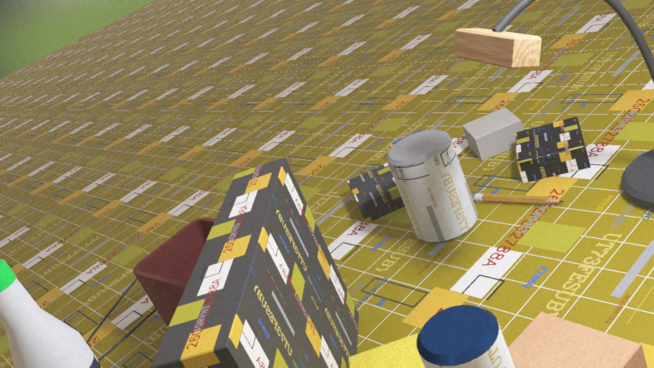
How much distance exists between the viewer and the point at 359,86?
1.374 metres

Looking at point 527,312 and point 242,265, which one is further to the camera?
point 527,312

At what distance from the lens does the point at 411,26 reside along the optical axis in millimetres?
1621

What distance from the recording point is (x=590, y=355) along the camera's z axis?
47.5cm

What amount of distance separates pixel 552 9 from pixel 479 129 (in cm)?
55.4

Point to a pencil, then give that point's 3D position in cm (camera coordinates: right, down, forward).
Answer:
(515,199), at (21.3, 1.8, 76.6)

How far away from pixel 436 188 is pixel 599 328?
22.9 cm

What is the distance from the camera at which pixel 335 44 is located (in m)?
1.765

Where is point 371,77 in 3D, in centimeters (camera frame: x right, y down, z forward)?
(9.1, -22.1, 139.9)

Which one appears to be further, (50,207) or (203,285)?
(50,207)

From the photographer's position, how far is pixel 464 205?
746 mm

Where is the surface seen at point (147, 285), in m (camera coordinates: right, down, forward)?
(-0.212, 0.119, 0.798)

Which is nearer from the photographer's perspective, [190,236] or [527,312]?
[527,312]

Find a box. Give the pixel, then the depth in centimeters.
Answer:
(493, 133), 87.8 centimeters

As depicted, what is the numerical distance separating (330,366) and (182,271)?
35.4 cm

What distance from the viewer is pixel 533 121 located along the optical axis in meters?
0.934

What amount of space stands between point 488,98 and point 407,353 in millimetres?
589

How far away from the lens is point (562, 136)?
0.805 meters

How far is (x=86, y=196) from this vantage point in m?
1.453

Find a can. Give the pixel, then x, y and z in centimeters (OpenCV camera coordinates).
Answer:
(432, 186), at (11.3, 0.3, 72.5)
